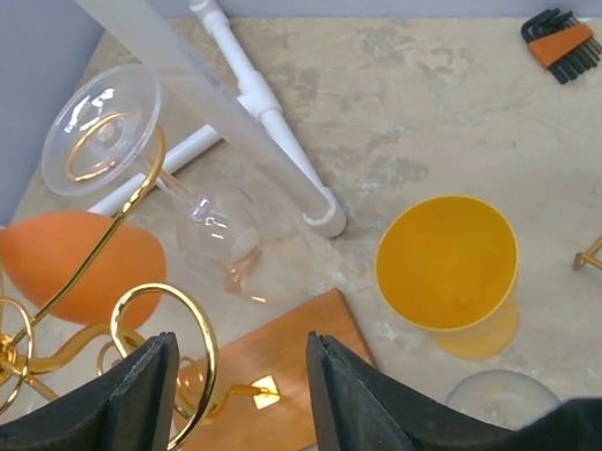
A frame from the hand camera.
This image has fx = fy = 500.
> What's the depth to point (346, 210), in millimeters?
528
> How far does point (434, 54) lie from the point of view of this shot, in millimeters?
552
> How much is the distance from point (114, 6) to point (346, 210), in millimeters?
335
> I want to know how far point (79, 75) is from the camera. Give it in millimeters.
817
> I'd like the distance from the camera to point (107, 261). Give it in millimeters.
297
> Could you check which is nearer to the camera, point (47, 30) or point (261, 425)?
point (261, 425)
> Estimate how far from the lens point (114, 6) is. Give it in millimeters.
237
